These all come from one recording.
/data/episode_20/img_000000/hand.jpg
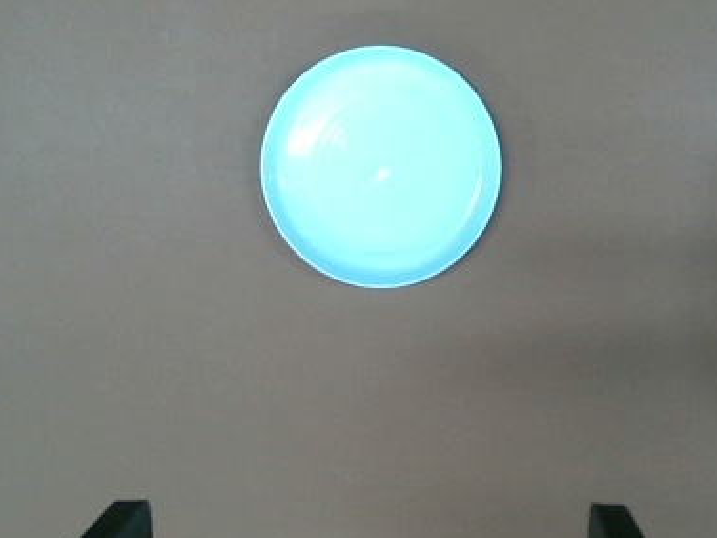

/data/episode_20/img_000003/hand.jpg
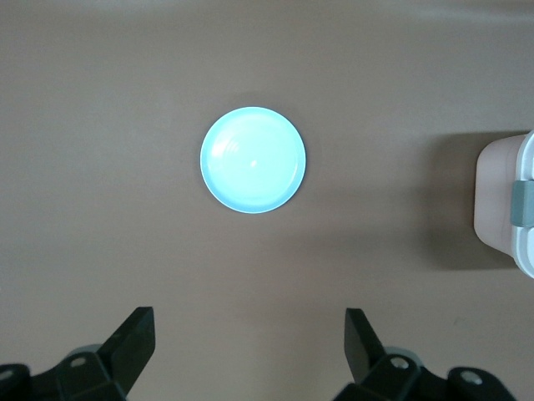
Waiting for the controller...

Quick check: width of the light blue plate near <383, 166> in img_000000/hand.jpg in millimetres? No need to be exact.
~188mm
